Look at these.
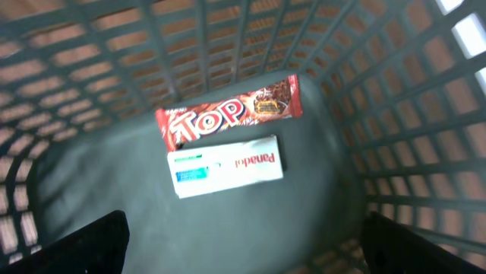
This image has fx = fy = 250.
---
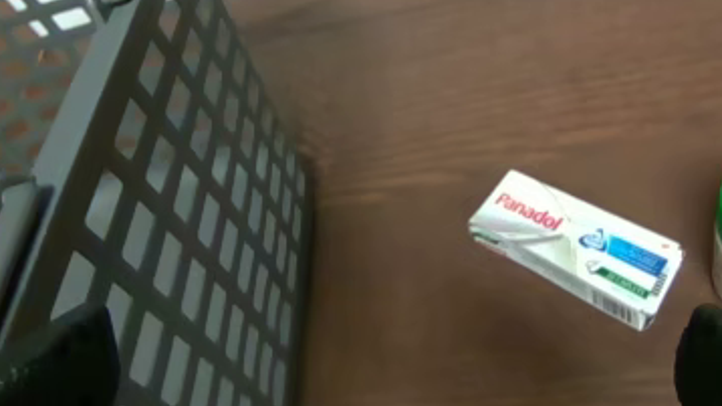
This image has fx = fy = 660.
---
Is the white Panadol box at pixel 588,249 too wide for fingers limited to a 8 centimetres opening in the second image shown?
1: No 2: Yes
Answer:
1: No
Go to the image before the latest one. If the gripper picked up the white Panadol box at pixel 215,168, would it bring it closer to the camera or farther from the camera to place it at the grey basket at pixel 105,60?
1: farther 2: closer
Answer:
2: closer
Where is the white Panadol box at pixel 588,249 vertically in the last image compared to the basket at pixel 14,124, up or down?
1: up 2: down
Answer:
2: down
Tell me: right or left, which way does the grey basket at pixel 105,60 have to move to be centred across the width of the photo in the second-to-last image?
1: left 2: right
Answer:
2: right
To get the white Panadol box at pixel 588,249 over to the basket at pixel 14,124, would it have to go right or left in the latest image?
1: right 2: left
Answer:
2: left
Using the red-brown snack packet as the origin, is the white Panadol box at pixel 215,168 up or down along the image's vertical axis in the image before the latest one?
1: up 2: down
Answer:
2: down
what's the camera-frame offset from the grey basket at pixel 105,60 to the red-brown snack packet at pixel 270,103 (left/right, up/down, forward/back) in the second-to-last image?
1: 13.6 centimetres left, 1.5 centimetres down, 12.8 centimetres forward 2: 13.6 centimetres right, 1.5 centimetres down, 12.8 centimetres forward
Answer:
2: 13.6 centimetres right, 1.5 centimetres down, 12.8 centimetres forward
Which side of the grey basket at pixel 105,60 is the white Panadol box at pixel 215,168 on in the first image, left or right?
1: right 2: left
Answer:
1: right
